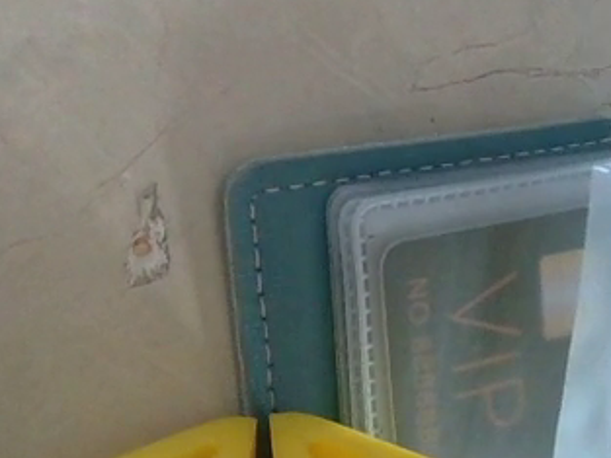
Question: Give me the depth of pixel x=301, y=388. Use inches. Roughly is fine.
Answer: 4

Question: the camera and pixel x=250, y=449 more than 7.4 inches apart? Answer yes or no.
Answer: no

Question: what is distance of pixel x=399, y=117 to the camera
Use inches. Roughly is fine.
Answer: 4

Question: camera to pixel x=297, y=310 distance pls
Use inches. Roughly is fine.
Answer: 4

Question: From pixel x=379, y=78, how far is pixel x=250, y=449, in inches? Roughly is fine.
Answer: 2

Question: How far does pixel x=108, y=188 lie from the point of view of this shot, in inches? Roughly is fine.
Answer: 3

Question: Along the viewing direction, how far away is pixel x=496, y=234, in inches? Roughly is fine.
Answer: 4

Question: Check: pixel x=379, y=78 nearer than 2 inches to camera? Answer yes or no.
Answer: no

